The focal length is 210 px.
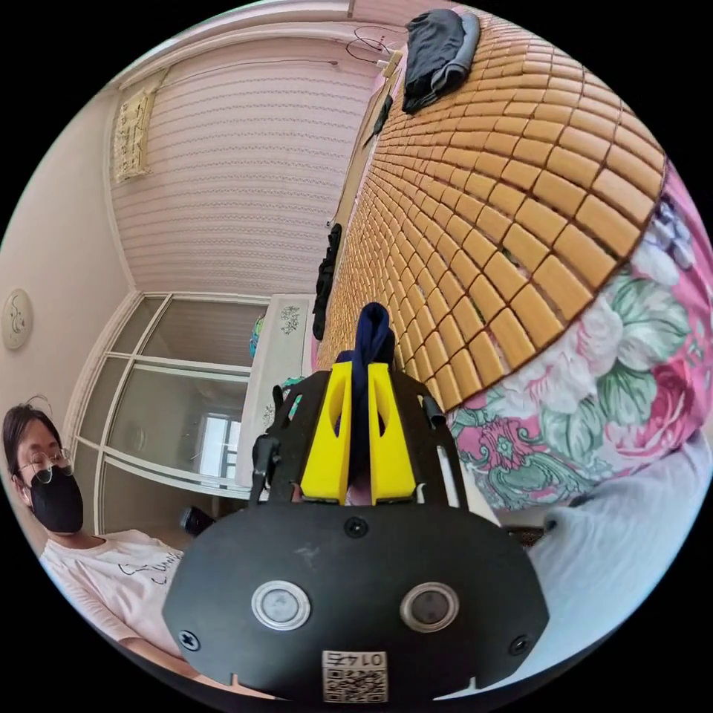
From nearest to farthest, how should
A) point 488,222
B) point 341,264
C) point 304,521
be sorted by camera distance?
point 304,521 → point 488,222 → point 341,264

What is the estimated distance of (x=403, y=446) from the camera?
0.07 m

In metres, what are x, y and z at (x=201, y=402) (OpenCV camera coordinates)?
(-1.274, 0.303, 1.403)

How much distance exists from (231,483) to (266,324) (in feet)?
4.32

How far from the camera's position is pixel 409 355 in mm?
233

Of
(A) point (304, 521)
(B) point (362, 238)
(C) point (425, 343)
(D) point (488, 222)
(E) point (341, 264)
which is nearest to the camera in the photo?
(A) point (304, 521)

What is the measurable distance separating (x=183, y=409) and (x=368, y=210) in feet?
6.00

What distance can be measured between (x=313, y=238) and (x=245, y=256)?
2.195 feet

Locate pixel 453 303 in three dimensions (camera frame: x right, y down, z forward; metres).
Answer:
(0.082, -0.053, 0.166)

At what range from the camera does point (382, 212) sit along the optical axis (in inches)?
14.24

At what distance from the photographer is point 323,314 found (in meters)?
1.24

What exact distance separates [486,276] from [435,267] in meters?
0.07

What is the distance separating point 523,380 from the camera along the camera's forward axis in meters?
0.10

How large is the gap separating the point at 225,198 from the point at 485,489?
208.9cm

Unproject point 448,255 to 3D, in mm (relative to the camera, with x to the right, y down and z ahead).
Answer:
(85, -102, 170)

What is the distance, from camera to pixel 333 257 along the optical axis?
1066 millimetres

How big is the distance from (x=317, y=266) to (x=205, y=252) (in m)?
1.11

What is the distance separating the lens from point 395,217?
304 mm

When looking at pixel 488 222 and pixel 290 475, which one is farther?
pixel 488 222

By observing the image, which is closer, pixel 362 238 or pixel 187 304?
pixel 362 238

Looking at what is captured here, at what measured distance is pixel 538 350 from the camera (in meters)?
0.09

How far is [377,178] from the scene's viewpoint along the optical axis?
0.42m

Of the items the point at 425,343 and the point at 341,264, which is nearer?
the point at 425,343
